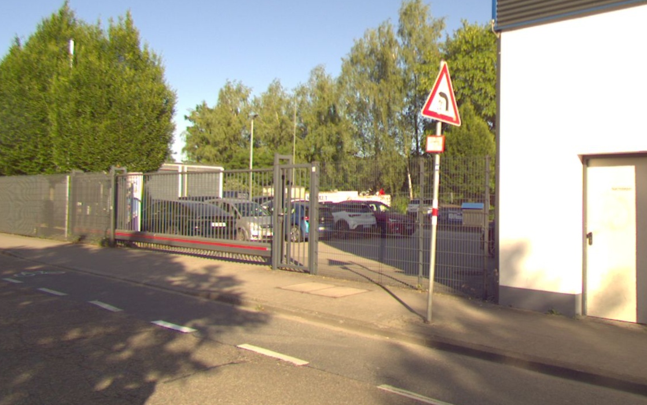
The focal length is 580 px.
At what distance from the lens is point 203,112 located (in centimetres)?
7116

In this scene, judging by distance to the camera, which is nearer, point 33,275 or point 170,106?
point 33,275

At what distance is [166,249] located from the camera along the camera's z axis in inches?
730

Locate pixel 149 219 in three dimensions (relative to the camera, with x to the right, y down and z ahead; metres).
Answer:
(-4.51, 0.41, 16.09)

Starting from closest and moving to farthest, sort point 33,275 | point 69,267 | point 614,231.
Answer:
point 614,231
point 33,275
point 69,267

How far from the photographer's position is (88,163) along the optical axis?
1917 cm

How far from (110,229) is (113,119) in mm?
3716

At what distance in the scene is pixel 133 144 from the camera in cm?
2166

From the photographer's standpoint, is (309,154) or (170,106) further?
(309,154)

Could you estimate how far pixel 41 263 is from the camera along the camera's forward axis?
48.9ft

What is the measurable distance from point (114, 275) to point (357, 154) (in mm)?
44995

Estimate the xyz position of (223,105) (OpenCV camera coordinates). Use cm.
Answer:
(-1153, -1099, 6942)

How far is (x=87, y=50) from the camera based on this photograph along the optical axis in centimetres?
2402

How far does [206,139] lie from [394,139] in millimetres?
26361

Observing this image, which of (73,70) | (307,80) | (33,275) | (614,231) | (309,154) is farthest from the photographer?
(307,80)

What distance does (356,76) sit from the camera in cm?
5621

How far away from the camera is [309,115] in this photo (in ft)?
199

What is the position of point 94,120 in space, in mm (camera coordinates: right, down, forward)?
(-7328, -2602, 19885)

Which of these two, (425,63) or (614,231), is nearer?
(614,231)

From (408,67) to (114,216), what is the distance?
37.5 meters

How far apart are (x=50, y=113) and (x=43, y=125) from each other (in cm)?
68

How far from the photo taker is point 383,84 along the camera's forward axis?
5057 centimetres

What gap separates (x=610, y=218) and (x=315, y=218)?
5.45 m
